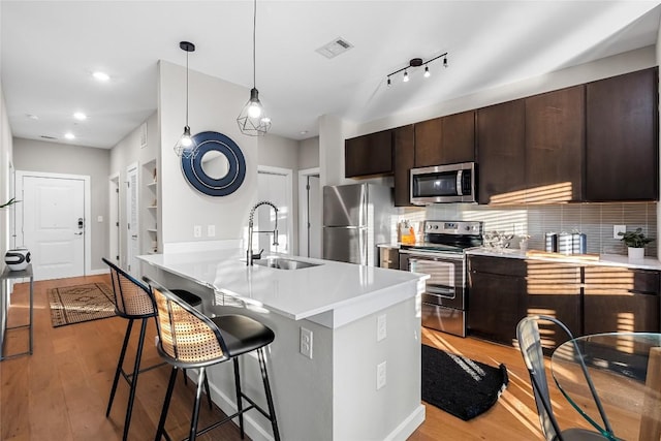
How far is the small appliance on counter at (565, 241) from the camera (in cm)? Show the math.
Edges: (544, 242), (586, 242)
True size ≈ 37.1 cm
Apparent size = 586 - 544 = 42 px
Focal length ≈ 330 px
Depth = focal length * true size / apparent size = 330 * 37.1 / 42 = 291.5 cm
